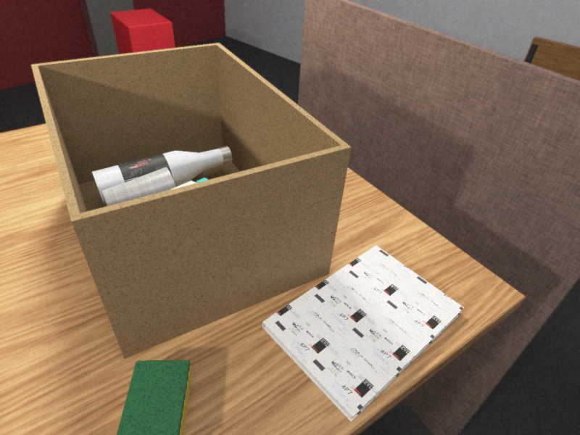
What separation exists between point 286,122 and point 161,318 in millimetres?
310

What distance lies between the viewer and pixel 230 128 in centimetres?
78.3

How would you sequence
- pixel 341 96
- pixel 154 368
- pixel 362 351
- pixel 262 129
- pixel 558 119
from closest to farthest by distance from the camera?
pixel 154 368 → pixel 362 351 → pixel 262 129 → pixel 558 119 → pixel 341 96

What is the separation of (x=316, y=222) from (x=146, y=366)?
0.261 m

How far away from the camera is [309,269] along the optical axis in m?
0.579

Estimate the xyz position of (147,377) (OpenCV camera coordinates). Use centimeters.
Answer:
(-15.5, 17.4, 44.1)

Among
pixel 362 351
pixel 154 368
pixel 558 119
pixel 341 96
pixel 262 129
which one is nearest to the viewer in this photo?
pixel 154 368

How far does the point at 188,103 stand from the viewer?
760 mm

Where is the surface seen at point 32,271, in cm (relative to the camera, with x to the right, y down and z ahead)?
(-37.2, 7.8, 58.6)

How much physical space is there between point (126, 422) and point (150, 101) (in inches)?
20.71

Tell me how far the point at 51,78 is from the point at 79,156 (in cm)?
14.1

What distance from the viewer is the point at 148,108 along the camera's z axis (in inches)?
28.64

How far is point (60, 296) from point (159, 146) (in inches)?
13.36

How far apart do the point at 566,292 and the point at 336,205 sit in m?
0.578

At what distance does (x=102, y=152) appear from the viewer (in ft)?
2.402

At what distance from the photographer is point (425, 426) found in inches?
52.96

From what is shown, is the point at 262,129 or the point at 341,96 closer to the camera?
the point at 262,129

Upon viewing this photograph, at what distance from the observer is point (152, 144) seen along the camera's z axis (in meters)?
0.772

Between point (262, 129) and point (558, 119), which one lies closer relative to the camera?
point (262, 129)

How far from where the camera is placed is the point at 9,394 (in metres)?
0.451

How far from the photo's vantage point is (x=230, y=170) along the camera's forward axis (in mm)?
808

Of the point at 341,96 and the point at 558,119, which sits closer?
the point at 558,119

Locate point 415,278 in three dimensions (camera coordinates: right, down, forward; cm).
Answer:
(18.6, 9.0, 60.0)
